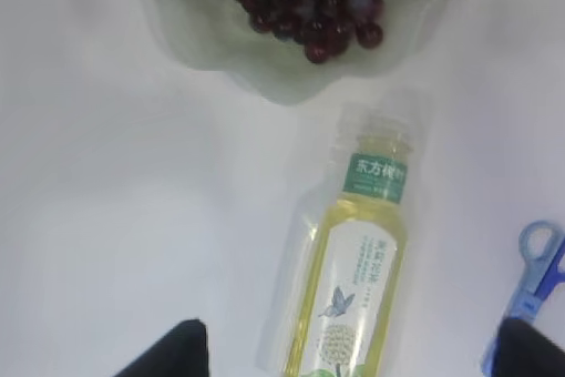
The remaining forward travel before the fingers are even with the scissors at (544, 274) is 25.8cm.
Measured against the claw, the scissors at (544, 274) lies right.
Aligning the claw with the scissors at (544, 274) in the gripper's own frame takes 14.4cm right and 11.4cm down.
